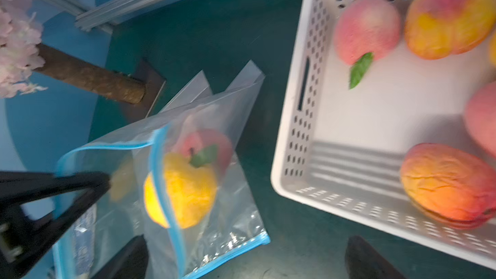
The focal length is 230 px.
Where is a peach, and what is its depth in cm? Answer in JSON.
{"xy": [455, 187], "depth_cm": 18.8}
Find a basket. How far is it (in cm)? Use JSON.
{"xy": [348, 133], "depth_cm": 29.9}
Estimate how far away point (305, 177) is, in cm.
31.5
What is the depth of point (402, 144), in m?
0.27
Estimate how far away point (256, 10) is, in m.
0.43
